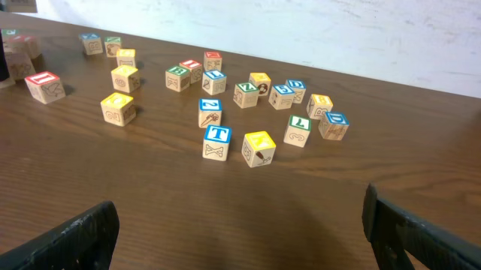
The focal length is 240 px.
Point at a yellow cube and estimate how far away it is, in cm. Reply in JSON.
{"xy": [258, 145], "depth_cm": 28.4}
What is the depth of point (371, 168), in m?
0.325
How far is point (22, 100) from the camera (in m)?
0.336
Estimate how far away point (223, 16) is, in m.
0.528
